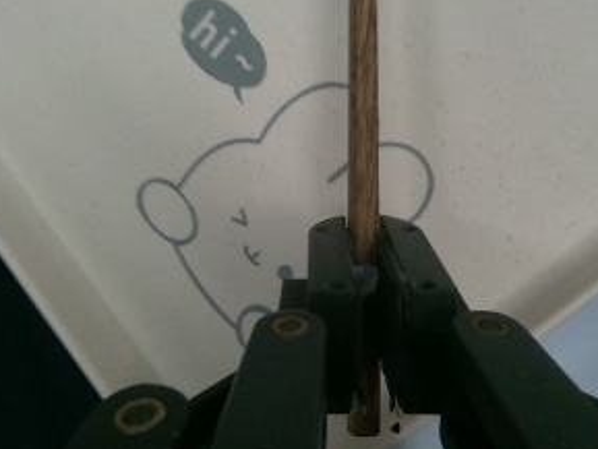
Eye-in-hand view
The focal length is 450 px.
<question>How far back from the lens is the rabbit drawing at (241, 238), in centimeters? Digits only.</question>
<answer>13.1</answer>
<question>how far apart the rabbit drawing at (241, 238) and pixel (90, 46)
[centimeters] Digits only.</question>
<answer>7.5</answer>
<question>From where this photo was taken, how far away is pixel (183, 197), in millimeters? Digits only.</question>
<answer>134</answer>
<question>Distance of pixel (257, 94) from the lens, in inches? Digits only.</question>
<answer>5.1</answer>
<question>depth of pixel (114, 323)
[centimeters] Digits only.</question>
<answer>13.7</answer>
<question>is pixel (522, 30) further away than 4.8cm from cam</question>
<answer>yes</answer>
